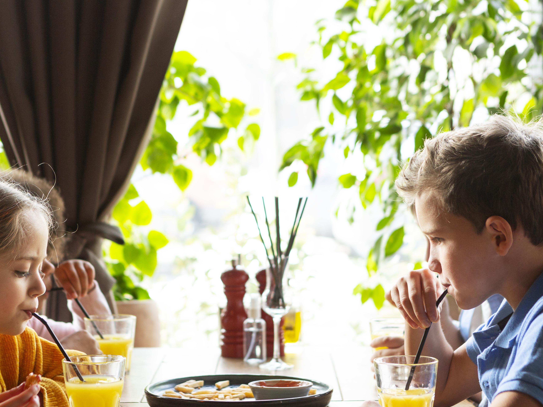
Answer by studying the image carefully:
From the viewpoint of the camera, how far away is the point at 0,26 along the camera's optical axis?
2624 mm

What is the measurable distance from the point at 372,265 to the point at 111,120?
112 cm

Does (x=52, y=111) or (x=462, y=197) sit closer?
(x=462, y=197)

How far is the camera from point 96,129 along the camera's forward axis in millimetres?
2669

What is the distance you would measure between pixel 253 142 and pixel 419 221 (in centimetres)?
169

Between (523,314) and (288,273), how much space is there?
201 cm

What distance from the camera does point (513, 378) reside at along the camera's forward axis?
3.41ft

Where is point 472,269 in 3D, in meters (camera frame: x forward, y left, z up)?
(1.29, -0.35, -0.12)

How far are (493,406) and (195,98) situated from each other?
2.08 meters

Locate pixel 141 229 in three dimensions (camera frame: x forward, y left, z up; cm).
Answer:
(325, 59, -12)

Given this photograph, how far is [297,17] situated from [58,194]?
4.65ft

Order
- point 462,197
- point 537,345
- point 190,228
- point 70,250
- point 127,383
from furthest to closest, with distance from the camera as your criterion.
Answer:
point 190,228
point 70,250
point 127,383
point 462,197
point 537,345

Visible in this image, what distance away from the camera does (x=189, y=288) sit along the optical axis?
3.30m

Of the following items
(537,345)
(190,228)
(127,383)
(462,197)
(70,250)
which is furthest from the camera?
(190,228)

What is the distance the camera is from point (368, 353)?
1.99m

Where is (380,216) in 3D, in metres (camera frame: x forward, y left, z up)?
(3.36, -0.50, -0.06)

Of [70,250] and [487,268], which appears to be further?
[70,250]

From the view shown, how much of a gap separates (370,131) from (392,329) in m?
1.02

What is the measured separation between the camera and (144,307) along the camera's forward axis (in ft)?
8.37

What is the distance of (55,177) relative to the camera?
8.89 ft

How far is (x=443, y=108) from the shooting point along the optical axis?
2.66 meters

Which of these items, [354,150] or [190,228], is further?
[190,228]

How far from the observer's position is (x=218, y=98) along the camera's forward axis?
2944 mm
